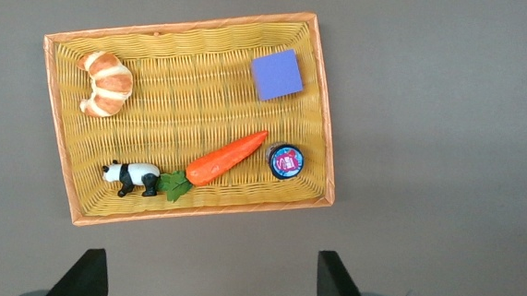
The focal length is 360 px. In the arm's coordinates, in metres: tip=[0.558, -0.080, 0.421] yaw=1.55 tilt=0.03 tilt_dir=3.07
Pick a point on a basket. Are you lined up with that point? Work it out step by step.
Basket: pixel (193, 102)
Spot straight below the gripper: (228, 163)
Offset right in the image ≈ -0.054 m
Offset up in the image ≈ 0.096 m
Image right, in the arm's axes = (cos(yaw), sin(yaw)) = (cos(1.55), sin(1.55)) = (0.021, 1.000)
Image up, in the arm's axes = (-sin(yaw), cos(yaw)) = (-1.000, 0.021)
Move = offset right × image right + offset up × image up = -0.054 × (0.021, 1.000) + 0.096 × (-1.000, 0.021) = (-0.097, -0.052) m
New position = tip + move = (0.558, -0.080) + (-0.097, -0.052) = (0.461, -0.132) m
Distance to move = √((-0.097)² + (-0.052)²) = 0.110 m
Lined up (within 0.02 m)? 0.110 ≥ 0.02, so no
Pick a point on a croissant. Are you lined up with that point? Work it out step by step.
Croissant: pixel (112, 77)
Spot straight below the gripper: (228, 163)
Offset right in the image ≈ -0.167 m
Offset up in the image ≈ 0.132 m
Image right, in the arm's axes = (cos(yaw), sin(yaw)) = (cos(1.55), sin(1.55)) = (0.021, 1.000)
Image up, in the arm's axes = (-sin(yaw), cos(yaw)) = (-1.000, 0.021)
Move = offset right × image right + offset up × image up = -0.167 × (0.021, 1.000) + 0.132 × (-1.000, 0.021) = (-0.136, -0.164) m
New position = tip + move = (0.558, -0.080) + (-0.136, -0.164) = (0.422, -0.244) m
Distance to move = √((-0.136)² + (-0.164)²) = 0.213 m
Lined up (within 0.02 m)? 0.213 ≥ 0.02, so no
